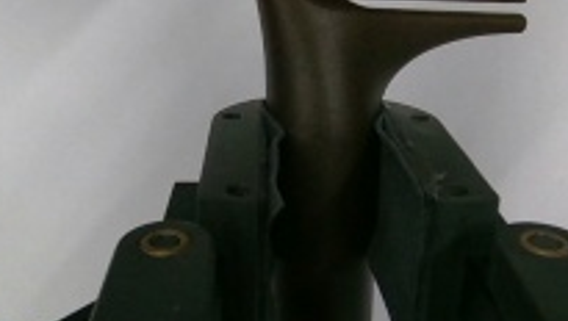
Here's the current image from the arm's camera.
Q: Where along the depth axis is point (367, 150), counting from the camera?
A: 10 centimeters
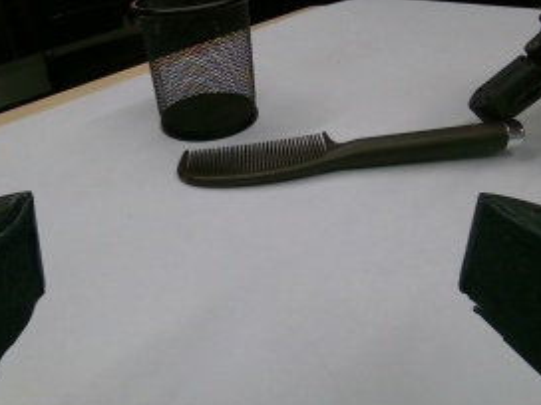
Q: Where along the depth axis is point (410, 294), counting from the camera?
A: 21 centimeters
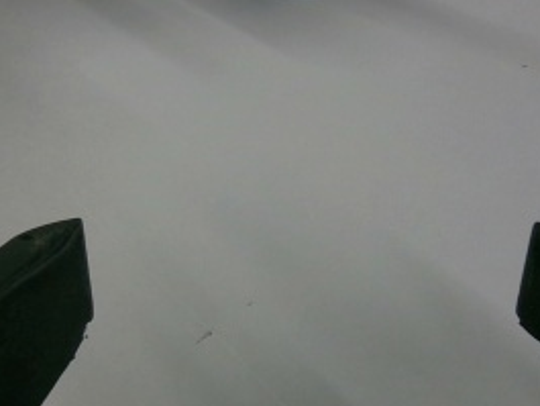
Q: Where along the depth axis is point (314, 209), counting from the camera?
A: 18 centimeters
